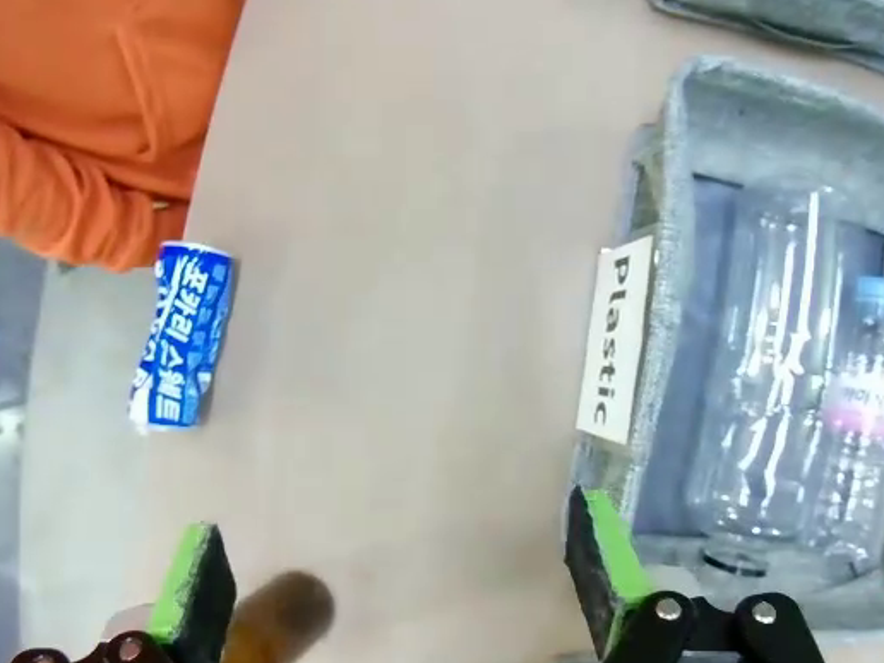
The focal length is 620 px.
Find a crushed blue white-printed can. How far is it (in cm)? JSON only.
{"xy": [196, 276], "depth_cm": 40.0}
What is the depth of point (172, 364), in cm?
40.4
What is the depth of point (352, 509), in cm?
40.9
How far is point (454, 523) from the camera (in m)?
0.389
